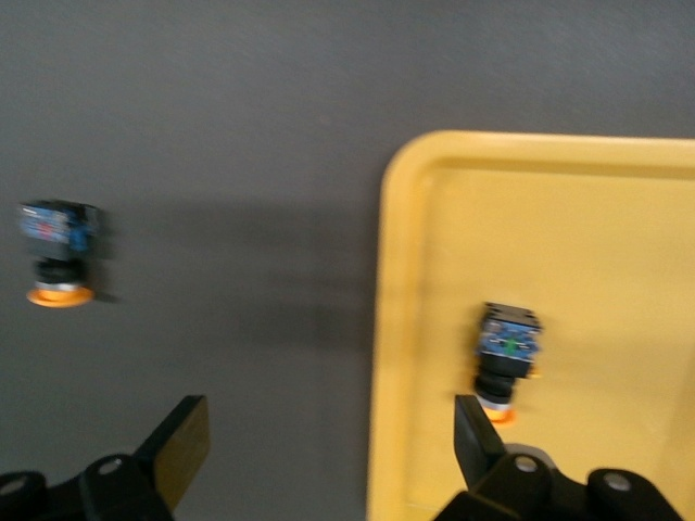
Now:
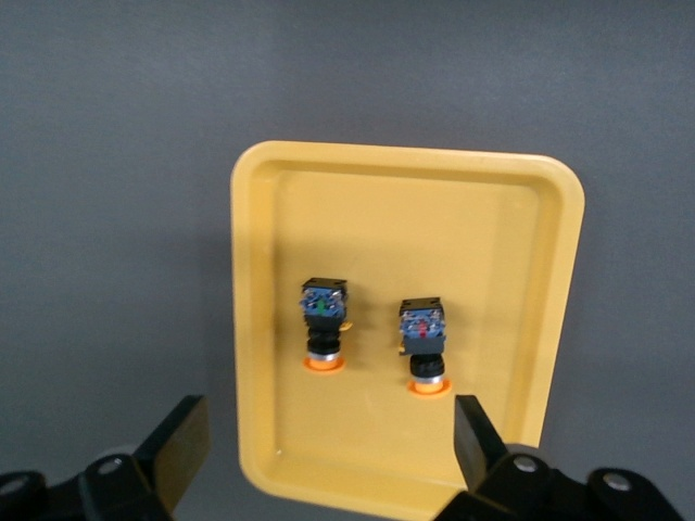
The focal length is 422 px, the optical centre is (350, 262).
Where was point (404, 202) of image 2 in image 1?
[606, 208]
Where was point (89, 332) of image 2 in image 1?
[167, 369]
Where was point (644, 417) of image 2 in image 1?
out of view
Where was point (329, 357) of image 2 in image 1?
[502, 406]
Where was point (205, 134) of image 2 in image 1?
[331, 120]
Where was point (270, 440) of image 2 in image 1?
[399, 491]
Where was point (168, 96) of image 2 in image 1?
[280, 69]
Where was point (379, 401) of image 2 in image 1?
[541, 446]
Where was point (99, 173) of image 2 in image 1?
[180, 174]
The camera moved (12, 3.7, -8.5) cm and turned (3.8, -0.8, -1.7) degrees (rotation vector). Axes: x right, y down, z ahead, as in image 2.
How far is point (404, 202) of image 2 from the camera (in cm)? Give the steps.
Match in image 1: (606, 208)
Lens distortion: small
Corrected for the turn = (606, 208) rotated by (-3.8, 0.8, 1.7) degrees = (614, 244)
Shift in x = 614 - 404 = 210 px
Pixels from centre = 614 - 350 = 264 px
Depth = (focal length · move right - pixels from centre · move ahead) / shift = (422 · 12 - 264 · (-8.5)) / 210 = (5064 - (-2244)) / 210 = 7308 / 210 = 34.8 cm
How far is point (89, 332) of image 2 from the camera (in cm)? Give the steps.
Match in image 1: (167, 369)
Lens distortion: small
Corrected for the turn = (167, 369) rotated by (-3.8, 0.8, 1.7) degrees = (167, 393)
Shift in x = 167 - 89 = 78 px
Pixels from centre = 167 - 350 = -183 px
Depth = (focal length · move right - pixels from centre · move ahead) / shift = (422 · 12 - (-183) · (-8.5)) / 78 = (5064 - 1555.5) / 78 = 3508.5 / 78 = 45.0 cm
